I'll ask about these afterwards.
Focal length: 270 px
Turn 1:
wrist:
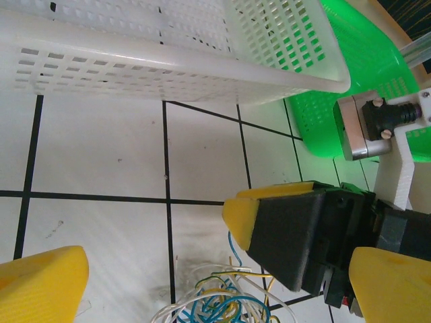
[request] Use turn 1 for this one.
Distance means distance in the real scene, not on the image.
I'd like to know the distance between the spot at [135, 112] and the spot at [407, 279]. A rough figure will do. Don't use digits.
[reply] Two hundred eighteen millimetres.
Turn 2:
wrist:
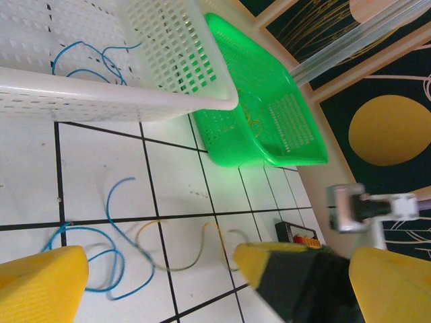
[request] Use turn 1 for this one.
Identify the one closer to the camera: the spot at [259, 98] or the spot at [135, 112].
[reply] The spot at [135, 112].
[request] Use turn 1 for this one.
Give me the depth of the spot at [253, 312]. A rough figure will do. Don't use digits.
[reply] Two hundred seventeen millimetres.
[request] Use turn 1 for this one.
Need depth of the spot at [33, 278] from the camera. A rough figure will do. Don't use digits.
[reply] Sixty-eight millimetres.
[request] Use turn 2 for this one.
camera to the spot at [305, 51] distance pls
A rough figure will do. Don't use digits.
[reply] Seven hundred twenty-seven millimetres.
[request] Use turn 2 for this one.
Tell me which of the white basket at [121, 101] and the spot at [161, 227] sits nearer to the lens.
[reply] The white basket at [121, 101].
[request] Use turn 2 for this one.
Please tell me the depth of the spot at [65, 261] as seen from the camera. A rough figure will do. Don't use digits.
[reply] Eighty-one millimetres.
